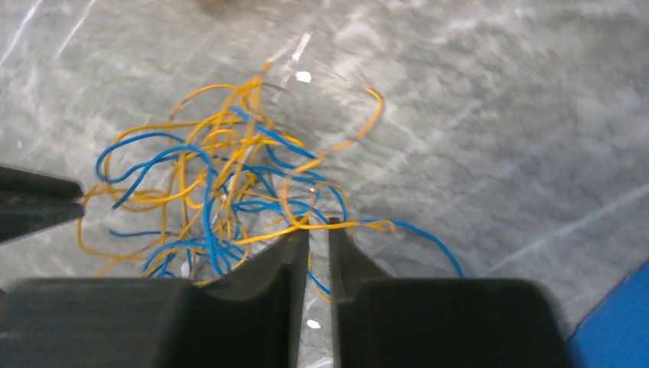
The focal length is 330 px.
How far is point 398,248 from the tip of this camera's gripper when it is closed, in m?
0.06

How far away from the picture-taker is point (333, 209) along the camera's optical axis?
0.605 ft

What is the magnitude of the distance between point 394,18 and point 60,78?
21.0 cm

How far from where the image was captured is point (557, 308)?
0.17 meters

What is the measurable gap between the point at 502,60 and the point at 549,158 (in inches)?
2.02

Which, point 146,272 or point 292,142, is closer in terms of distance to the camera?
point 292,142

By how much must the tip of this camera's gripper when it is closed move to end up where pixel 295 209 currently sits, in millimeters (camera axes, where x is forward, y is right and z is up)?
(40, -14, 3)

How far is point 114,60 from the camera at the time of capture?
0.20 m

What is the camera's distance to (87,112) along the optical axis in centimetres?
21.0

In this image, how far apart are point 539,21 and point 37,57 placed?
11.44 inches

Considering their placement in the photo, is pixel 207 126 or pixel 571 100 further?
pixel 207 126

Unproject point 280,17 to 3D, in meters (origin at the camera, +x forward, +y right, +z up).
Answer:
(0.174, -0.026, 0.087)

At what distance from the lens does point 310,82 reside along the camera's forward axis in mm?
176

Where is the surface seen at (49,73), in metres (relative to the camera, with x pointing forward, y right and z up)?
(0.212, -0.181, 0.070)

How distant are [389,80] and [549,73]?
7.2 centimetres

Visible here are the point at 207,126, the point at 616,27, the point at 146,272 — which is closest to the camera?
the point at 616,27

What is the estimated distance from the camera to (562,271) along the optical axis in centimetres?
16.3

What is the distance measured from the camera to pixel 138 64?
0.646 feet

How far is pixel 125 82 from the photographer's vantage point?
20.1 centimetres

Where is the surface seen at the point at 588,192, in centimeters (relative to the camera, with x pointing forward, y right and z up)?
(15.6, 12.2, -0.5)

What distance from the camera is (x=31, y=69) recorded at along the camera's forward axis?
214 mm

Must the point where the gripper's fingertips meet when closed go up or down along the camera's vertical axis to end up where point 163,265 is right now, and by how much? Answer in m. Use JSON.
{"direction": "down", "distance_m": 0.035}

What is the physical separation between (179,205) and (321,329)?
0.12m

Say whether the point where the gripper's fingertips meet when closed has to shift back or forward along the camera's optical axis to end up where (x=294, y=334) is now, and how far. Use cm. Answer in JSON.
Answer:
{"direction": "back", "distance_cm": 5.1}

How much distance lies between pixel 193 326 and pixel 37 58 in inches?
10.44

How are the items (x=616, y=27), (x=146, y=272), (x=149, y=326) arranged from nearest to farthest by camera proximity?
(x=149, y=326), (x=616, y=27), (x=146, y=272)
